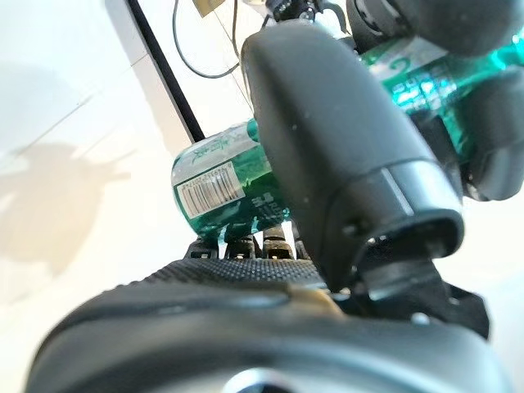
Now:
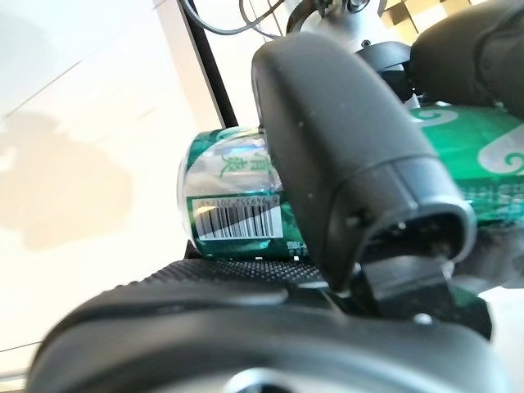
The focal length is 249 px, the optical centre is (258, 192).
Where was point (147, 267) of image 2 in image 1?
hidden
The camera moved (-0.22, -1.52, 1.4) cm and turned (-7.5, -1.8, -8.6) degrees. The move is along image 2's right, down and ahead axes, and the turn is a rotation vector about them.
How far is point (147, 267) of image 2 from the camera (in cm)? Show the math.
Same point in image 1: hidden, so can't triangulate
Depth ≈ 34.9 cm
